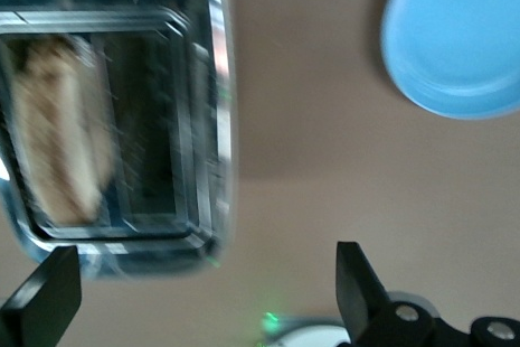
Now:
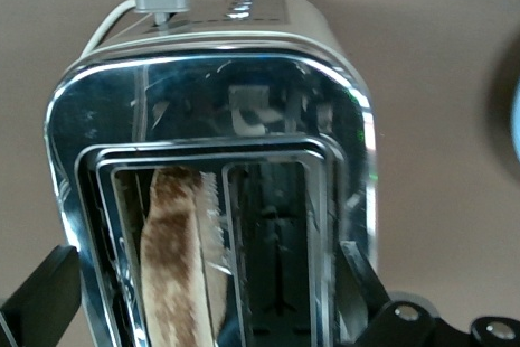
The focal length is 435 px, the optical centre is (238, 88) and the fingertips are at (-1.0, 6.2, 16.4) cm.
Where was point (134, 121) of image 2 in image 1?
out of view
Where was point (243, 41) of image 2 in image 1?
out of view
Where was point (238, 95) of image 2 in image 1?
out of view
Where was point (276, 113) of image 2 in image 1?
out of view
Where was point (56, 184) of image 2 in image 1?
out of view
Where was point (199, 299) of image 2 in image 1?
[72, 141]
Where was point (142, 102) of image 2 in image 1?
out of view
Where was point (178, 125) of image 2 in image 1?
out of view
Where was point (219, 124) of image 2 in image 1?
out of view
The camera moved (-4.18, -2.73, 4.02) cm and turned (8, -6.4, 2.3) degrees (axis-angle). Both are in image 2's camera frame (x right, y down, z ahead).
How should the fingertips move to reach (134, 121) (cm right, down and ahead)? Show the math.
Match in image 1: out of view, so can't triangulate
Estimated depth ~ 18.8 cm
Right of the camera = (x - centre x) * depth / focal length = (134 - 238) * 18.8 / 435 = -4.5 cm
Down from the camera = (y - centre y) * depth / focal length = (121 - 88) * 18.8 / 435 = 1.4 cm
From the fingertips = (right, down, depth) - fingertips = (-4.5, 1.4, 18.8) - (-1.0, 6.2, 16.4) = (-3.5, -4.8, 2.4) cm
Would closing now pinch that exact spot? no
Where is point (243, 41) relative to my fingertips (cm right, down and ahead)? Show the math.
Match in image 1: out of view, so can't triangulate
Estimated depth ~ 17.9 cm
Right of the camera = (x - centre x) * depth / focal length = (243 - 238) * 17.9 / 435 = 0.2 cm
Down from the camera = (y - centre y) * depth / focal length = (41 - 88) * 17.9 / 435 = -1.9 cm
From the fingertips = (right, down, depth) - fingertips = (0.2, -1.9, 17.9) - (-1.0, 6.2, 16.4) = (1.2, -8.1, 1.5) cm
Would closing now pinch that exact spot? no
